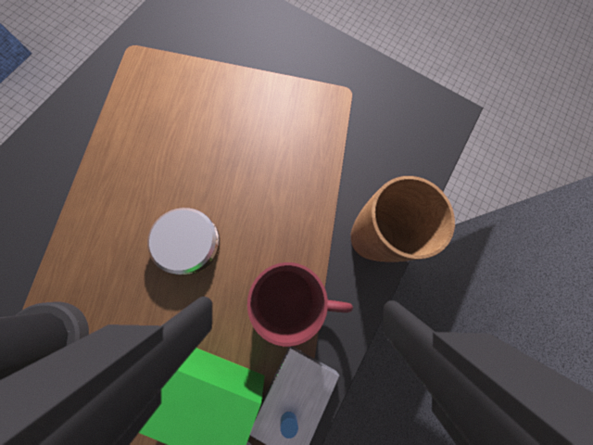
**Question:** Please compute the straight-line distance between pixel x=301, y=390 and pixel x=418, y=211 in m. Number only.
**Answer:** 0.257

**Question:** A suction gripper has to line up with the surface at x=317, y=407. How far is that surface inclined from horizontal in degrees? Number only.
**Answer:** 0

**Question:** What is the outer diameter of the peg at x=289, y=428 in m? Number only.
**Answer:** 0.020

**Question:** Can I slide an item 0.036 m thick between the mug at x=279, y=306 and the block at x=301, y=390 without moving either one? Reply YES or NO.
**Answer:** NO.

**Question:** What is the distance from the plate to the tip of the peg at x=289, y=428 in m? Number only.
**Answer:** 0.017

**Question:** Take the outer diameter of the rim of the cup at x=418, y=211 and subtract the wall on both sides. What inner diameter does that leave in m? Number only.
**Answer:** 0.080

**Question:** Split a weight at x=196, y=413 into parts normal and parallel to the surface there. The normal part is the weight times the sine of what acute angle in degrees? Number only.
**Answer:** 90

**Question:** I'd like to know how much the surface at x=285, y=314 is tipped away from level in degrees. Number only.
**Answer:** 0

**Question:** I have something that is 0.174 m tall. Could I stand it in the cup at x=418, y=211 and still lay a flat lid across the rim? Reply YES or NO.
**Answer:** NO.

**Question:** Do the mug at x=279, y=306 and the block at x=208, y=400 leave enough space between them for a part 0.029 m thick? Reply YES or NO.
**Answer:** YES.

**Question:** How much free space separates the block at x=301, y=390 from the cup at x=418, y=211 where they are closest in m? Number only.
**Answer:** 0.146

